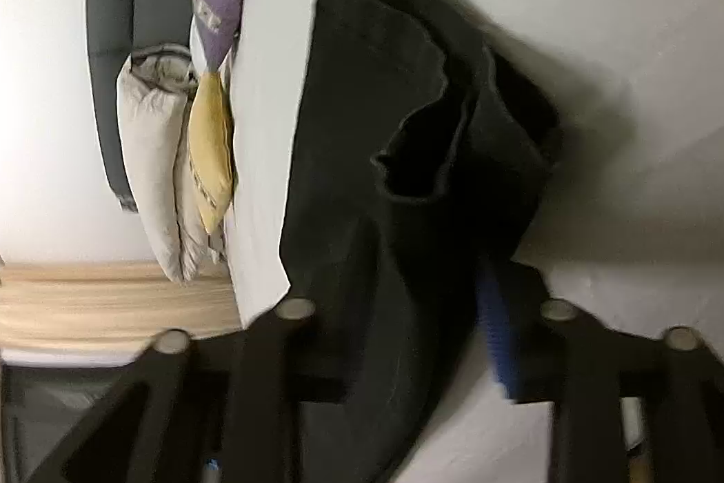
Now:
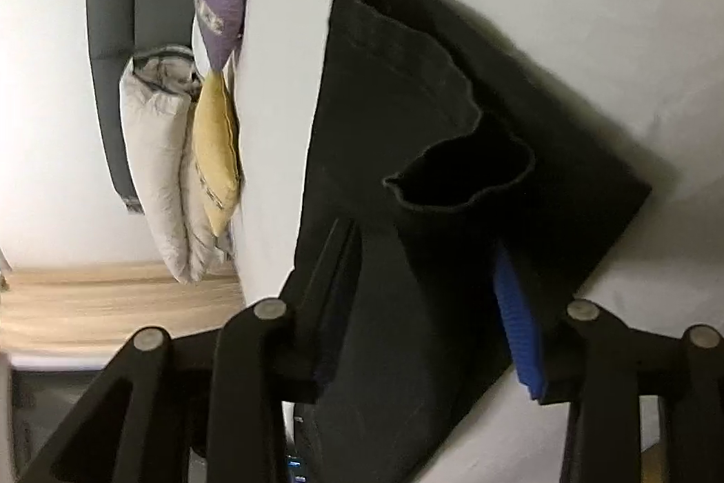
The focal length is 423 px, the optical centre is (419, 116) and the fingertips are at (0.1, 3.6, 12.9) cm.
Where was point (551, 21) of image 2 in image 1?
out of view
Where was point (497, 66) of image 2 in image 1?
[470, 40]
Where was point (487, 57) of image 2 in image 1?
[461, 32]
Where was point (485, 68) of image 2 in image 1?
[460, 43]
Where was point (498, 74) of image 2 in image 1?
[470, 48]
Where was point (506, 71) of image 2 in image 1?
[477, 44]
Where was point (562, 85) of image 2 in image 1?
[534, 54]
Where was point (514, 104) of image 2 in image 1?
[481, 74]
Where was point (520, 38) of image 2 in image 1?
[494, 12]
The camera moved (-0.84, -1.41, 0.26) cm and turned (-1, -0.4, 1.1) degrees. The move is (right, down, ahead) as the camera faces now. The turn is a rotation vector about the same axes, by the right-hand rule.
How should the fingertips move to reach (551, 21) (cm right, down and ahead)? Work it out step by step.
Match in image 1: out of view, so can't triangulate
Depth ≈ 15.0 cm
Right of the camera ≈ 5.0 cm
Down from the camera ≈ -3.6 cm
From the fingertips = (right, down, depth) - fingertips = (5.0, -3.6, 15.0) - (0.1, 3.6, 12.9) = (4.9, -7.2, 2.1) cm
Between the fingers? no
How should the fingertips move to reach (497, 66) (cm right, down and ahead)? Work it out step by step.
Match in image 1: (470, 40)
Lens distortion: small
With the camera's turn undone = (470, 40) rotated by (1, 0.4, -1.1) degrees = (472, 31)
Parallax in y = 31 - 66 = -35 px
Pixels from centre = 31 - 116 = -85 px
Depth = (focal length * move down - pixels from centre * move ahead) / parallax = (423 * (-1.41) - (-85) * 0.26) / (-35) = (-596.43 - (-22.1)) / (-35) = -574.33 / (-35) = 16.4 cm
Right of the camera = (x - centre x) * depth / focal length = (497 - 419) * 16.4 / 423 = 3.0 cm
Down from the camera = (y - centre y) * depth / focal length = (66 - 116) * 16.4 / 423 = -1.9 cm
From the fingertips = (right, down, depth) - fingertips = (3.0, -1.9, 16.4) - (0.1, 3.6, 12.9) = (2.9, -5.5, 3.5) cm
Between the fingers? no
